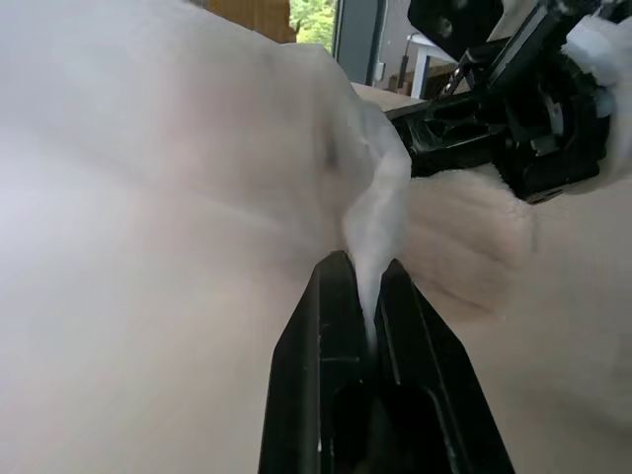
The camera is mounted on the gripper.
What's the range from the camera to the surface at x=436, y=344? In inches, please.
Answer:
2.5
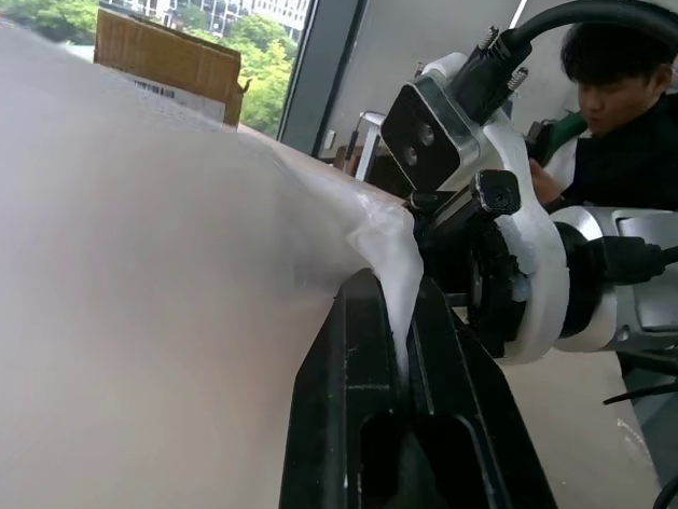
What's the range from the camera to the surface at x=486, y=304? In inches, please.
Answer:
4.9
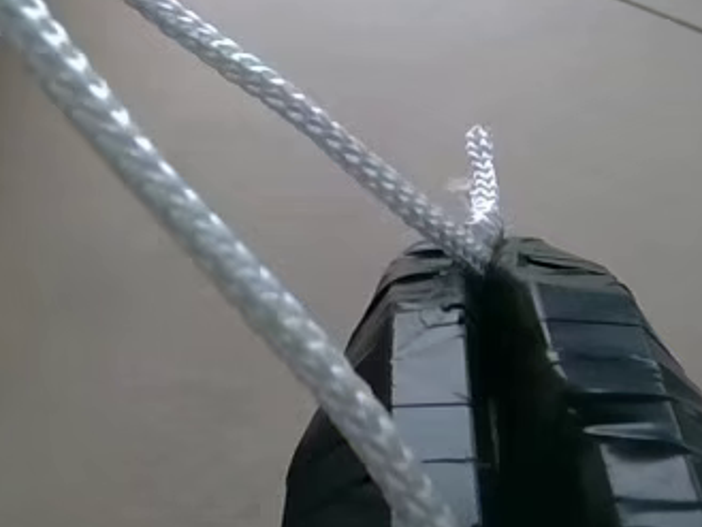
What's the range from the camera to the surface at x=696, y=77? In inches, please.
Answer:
7.4
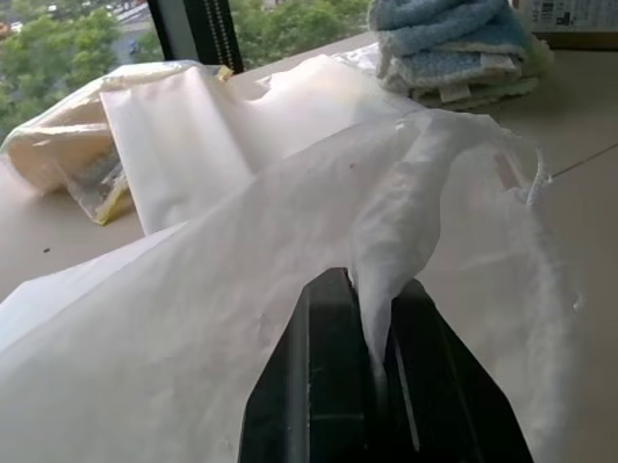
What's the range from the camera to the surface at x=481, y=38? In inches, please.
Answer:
16.6
